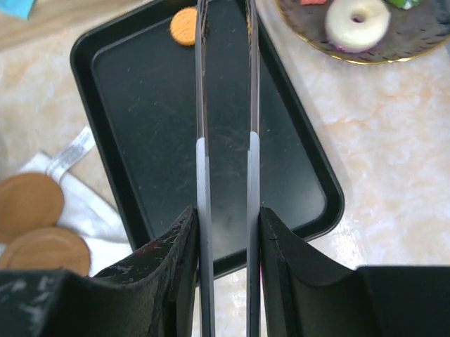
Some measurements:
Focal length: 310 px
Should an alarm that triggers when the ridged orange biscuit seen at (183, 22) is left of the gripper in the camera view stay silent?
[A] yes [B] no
[B]
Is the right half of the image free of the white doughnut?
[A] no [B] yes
[A]
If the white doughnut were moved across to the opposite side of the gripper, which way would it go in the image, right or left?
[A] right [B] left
[B]
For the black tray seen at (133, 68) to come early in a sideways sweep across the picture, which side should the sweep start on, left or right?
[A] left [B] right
[A]
